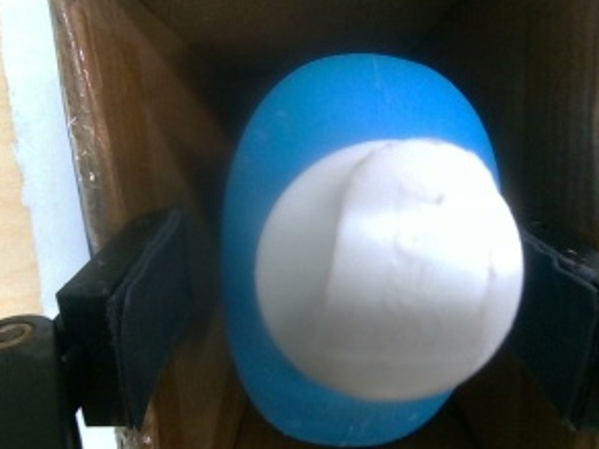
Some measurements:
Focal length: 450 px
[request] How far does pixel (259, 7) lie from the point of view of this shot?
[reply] 0.123 m.
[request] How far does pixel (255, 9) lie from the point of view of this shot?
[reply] 0.125 m.
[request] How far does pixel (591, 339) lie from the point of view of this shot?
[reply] 0.067 m.
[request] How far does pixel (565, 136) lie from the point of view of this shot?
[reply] 0.092 m.
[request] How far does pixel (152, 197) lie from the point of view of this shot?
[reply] 0.093 m.
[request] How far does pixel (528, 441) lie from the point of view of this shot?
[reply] 0.116 m.
